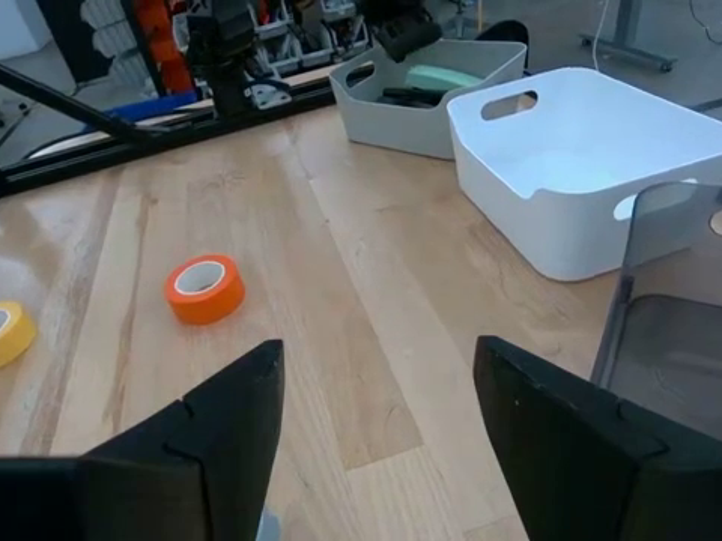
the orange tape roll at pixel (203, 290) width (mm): 58
